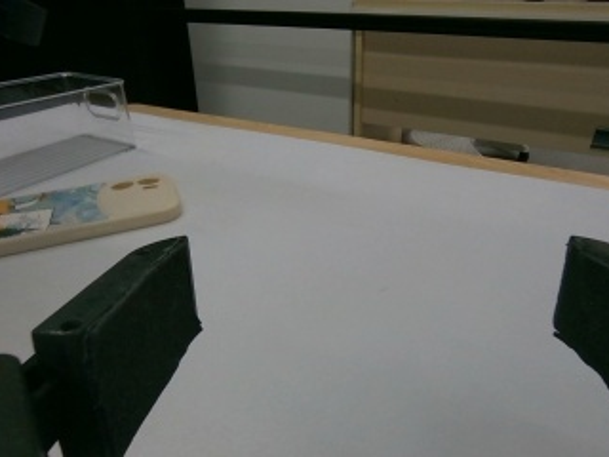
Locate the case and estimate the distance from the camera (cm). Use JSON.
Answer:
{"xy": [50, 218], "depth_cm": 32.0}

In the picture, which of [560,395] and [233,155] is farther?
[233,155]

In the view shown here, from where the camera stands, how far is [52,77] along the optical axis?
47.7cm

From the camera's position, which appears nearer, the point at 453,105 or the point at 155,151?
the point at 155,151

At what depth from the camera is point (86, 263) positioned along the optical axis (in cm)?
28.8

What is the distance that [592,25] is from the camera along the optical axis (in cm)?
84.1

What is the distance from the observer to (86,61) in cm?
135.9

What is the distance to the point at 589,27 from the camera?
2.773 feet

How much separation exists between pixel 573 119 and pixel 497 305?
128.5 centimetres

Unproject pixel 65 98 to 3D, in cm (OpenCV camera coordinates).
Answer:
(-22.5, -12.4, 40.8)

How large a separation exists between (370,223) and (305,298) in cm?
9.8

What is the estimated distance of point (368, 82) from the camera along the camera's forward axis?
4.912 ft

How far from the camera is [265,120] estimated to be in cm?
174.2

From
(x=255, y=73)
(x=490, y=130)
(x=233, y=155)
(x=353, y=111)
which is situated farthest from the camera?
(x=255, y=73)

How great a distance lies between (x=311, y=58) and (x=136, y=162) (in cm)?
123.2

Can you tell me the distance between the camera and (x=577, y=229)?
29.8 cm

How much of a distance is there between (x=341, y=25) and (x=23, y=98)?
88.7 centimetres

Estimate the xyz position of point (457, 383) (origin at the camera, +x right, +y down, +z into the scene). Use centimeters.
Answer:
(7.2, 7.3, 18.7)
